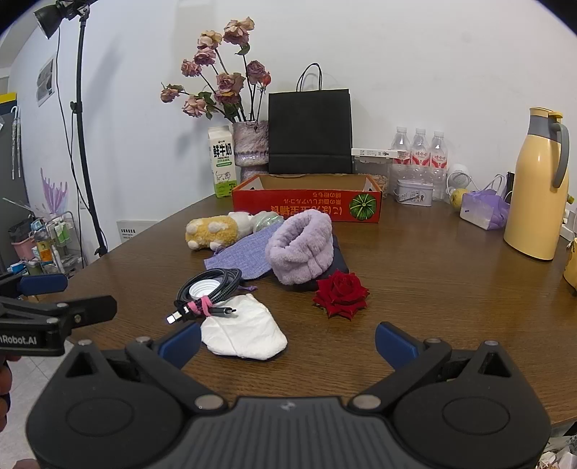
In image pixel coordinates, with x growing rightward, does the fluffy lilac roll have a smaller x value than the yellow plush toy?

no

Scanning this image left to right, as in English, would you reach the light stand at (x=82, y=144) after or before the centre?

before

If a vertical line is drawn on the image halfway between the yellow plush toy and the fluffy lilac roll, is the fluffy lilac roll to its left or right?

right

